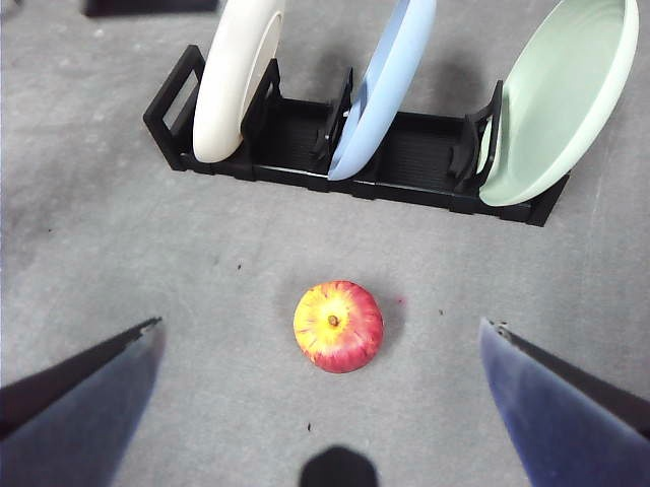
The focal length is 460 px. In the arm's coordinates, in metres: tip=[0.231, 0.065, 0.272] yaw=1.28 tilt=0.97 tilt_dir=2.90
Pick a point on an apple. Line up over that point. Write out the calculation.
Apple: pixel (337, 325)
Spot straight below the gripper: (352, 470)
Gap right in the image ≈ -0.008 m
Gap up in the image ≈ 0.090 m
Image right, in the arm's axes = (cos(yaw), sin(yaw)) = (cos(1.28), sin(1.28)) = (0.287, 0.958)
Image up, in the arm's axes = (-sin(yaw), cos(yaw)) = (-0.958, 0.287)
Move = gap right * image right + gap up * image up = -0.008 * (0.287, 0.958) + 0.090 * (-0.958, 0.287) = (-0.089, 0.018) m
Goal = tip + move = (0.231, 0.065) + (-0.089, 0.018) = (0.142, 0.083) m
Length of the move = sqrt((-0.089)^2 + 0.018^2) = 0.091 m
Already lined up (within 0.02 m)? 0.091 >= 0.02, so no
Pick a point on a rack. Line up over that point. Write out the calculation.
Rack: pixel (296, 137)
Spot straight below the gripper: (352, 470)
Gap right in the image ≈ -0.057 m
Gap up in the image ≈ 0.341 m
Image right, in the arm's axes = (cos(yaw), sin(yaw)) = (cos(1.28), sin(1.28)) = (0.287, 0.958)
Image up, in the arm's axes = (-sin(yaw), cos(yaw)) = (-0.958, 0.287)
Move = gap right * image right + gap up * image up = -0.057 * (0.287, 0.958) + 0.341 * (-0.958, 0.287) = (-0.343, 0.043) m
Goal = tip + move = (0.231, 0.065) + (-0.343, 0.043) = (-0.112, 0.108) m
Length of the move = sqrt((-0.343)^2 + 0.043^2) = 0.346 m
Already lined up (within 0.02 m)? 0.346 >= 0.02, so no
